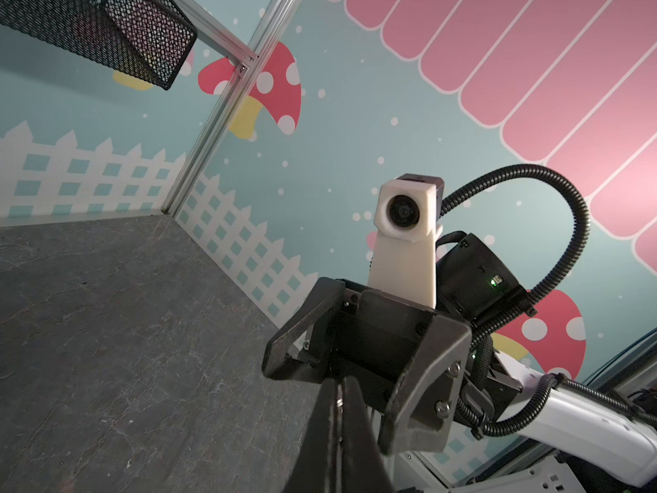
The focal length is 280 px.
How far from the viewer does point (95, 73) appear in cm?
45.1

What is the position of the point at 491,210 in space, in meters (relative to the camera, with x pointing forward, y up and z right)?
(0.557, 0.071, 0.338)

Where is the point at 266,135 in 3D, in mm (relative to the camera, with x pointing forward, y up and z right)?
(685, 260, -154)

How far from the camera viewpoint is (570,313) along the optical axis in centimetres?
54.7

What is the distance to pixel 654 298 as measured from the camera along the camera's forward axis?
0.502 meters

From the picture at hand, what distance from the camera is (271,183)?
70.0 centimetres

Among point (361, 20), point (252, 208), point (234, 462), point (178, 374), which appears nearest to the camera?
point (234, 462)

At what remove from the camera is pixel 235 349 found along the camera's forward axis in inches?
22.43

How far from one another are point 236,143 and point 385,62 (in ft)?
1.321

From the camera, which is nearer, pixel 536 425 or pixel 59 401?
pixel 536 425

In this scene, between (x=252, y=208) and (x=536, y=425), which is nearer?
(x=536, y=425)

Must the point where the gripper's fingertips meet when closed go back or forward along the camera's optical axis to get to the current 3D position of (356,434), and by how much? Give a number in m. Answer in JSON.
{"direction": "back", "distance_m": 0.026}

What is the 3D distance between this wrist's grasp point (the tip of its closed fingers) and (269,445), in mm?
471

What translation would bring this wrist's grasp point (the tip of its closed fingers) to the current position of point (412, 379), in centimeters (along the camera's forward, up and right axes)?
(2.2, -0.5, 3.4)

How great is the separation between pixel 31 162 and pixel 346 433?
65.9cm

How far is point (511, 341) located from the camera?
23.26 inches

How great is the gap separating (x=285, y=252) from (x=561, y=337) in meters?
0.633

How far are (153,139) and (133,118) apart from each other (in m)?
0.067

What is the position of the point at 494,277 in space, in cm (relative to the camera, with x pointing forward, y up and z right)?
(22.3, -2.4, 13.7)

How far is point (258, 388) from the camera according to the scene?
1.771ft

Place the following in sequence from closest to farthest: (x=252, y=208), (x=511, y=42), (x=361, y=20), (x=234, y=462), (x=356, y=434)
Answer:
(x=356, y=434) < (x=234, y=462) < (x=511, y=42) < (x=361, y=20) < (x=252, y=208)

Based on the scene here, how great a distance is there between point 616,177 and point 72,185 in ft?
3.376

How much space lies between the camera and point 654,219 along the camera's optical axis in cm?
48.2

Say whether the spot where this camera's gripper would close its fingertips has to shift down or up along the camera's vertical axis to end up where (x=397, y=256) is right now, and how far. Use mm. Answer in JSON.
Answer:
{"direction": "up", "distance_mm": 42}

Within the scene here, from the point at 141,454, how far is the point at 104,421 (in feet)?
0.202

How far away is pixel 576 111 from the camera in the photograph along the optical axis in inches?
19.17

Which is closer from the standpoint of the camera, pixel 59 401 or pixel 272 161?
pixel 59 401
